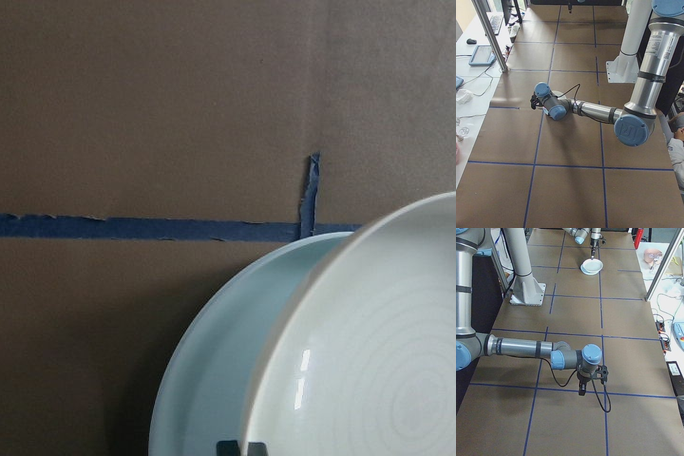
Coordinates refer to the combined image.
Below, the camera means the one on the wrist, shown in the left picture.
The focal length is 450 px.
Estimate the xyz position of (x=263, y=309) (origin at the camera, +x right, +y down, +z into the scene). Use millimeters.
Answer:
(17, 39, 210)

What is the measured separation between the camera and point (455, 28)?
0.823ft

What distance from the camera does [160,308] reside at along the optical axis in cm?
20.4

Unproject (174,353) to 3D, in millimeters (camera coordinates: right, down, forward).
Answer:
(-24, 55, 196)

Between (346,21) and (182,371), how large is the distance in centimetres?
18.7

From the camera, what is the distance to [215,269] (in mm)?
211

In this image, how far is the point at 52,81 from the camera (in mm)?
184

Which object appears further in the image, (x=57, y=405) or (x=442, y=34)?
(x=442, y=34)

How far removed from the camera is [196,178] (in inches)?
8.11

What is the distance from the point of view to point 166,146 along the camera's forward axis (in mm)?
201

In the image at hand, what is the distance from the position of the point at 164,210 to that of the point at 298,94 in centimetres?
8.7

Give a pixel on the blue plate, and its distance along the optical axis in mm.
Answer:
(215, 379), 205 mm

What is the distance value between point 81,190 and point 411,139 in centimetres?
17.3

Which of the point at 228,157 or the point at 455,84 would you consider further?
the point at 455,84

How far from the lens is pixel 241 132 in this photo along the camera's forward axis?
0.212 metres

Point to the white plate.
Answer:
(401,362)

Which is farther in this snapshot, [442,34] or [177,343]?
[442,34]

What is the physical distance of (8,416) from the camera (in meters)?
0.184

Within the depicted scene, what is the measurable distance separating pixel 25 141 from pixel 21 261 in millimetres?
50
